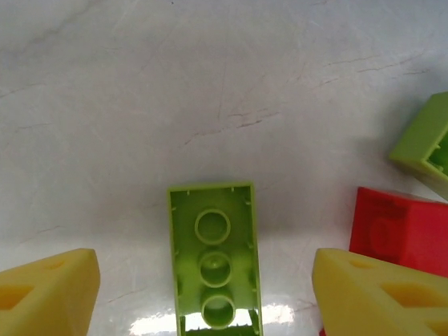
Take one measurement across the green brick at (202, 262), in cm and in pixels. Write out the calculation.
Real span ≈ 3.1 cm
Edge pixels: (172, 264), (257, 259)
Span in pixels = sqrt((257 - 172)^2 + (264 - 259)^2) = 85 px
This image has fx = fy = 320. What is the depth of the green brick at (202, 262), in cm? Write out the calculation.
Depth = focal length * real span / span in pixels = 320 * 3.1 / 85 = 11.7 cm
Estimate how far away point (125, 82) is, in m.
0.125
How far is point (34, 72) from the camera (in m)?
0.123
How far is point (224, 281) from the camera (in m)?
0.113
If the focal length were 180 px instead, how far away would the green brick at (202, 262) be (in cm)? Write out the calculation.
Depth = focal length * real span / span in pixels = 180 * 3.1 / 85 = 6.6 cm
